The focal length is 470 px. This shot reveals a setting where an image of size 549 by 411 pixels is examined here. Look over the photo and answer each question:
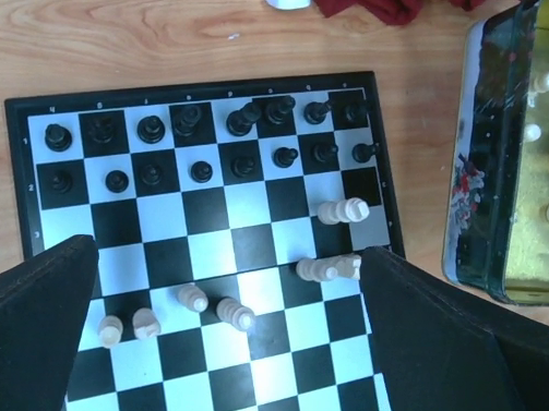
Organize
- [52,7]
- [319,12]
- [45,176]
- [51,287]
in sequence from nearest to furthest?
[51,287] < [45,176] < [52,7] < [319,12]

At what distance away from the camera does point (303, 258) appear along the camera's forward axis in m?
0.357

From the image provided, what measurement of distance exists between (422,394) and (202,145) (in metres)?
0.261

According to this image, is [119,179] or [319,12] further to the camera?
[319,12]

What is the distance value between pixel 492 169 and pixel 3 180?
0.310 m

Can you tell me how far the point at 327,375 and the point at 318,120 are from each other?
0.629ft

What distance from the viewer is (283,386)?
34.6 centimetres

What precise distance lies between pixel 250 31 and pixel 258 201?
0.139 meters

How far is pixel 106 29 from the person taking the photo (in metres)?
0.337

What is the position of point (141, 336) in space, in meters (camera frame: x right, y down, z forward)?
(-0.082, 0.080, 0.282)

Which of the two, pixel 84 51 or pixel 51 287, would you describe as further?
pixel 84 51

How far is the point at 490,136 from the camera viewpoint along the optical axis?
0.916 ft

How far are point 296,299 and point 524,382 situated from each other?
28.7 cm

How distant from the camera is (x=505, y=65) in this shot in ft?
0.902

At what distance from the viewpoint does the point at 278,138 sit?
0.358 m

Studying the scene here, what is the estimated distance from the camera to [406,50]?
0.421m

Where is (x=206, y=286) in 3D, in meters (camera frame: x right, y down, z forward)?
(-0.049, 0.057, 0.332)

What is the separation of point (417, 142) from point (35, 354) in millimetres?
373

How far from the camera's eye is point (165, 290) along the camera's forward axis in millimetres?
323

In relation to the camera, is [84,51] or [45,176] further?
[84,51]

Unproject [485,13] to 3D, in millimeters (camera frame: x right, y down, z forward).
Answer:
(195, -179, 453)

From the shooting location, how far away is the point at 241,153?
1.139 feet

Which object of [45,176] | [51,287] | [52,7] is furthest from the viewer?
[52,7]
